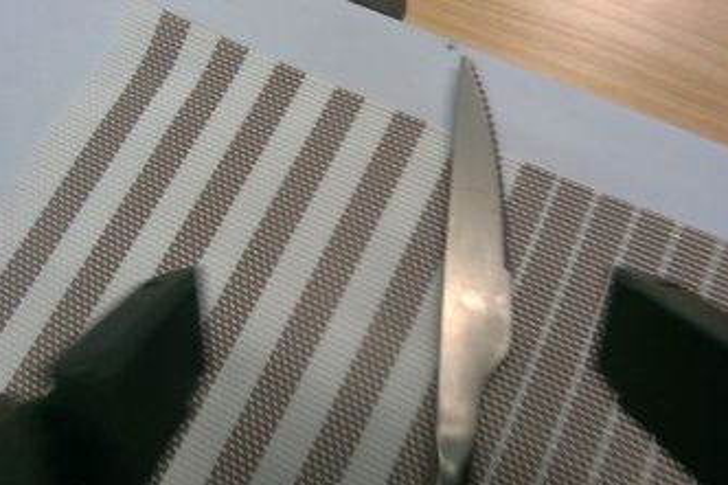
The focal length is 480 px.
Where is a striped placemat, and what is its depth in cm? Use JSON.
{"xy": [220, 165], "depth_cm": 16.0}
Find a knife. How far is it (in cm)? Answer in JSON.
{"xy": [479, 284], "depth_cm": 14.6}
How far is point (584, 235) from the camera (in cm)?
15.2
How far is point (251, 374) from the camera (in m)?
0.141
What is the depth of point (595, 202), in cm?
15.4
